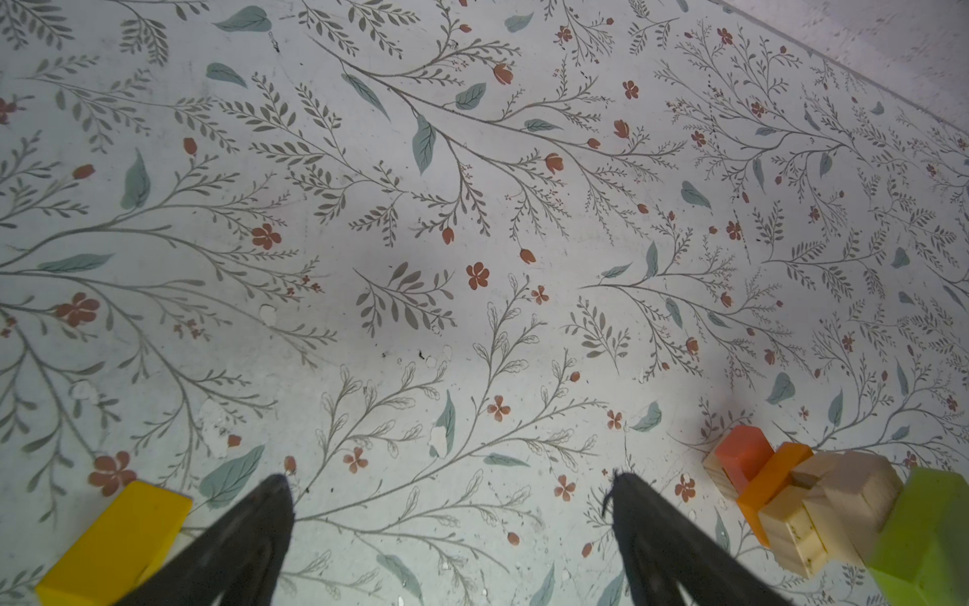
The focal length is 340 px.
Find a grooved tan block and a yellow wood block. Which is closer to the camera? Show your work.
Grooved tan block: pixel (849, 485), depth ≈ 16.3 cm
Yellow wood block: pixel (809, 472), depth ≈ 19.7 cm
Compare the depths: 16.3 < 19.7
Answer: grooved tan block
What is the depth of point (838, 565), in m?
0.256
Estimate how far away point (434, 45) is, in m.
0.249
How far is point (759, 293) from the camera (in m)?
0.286
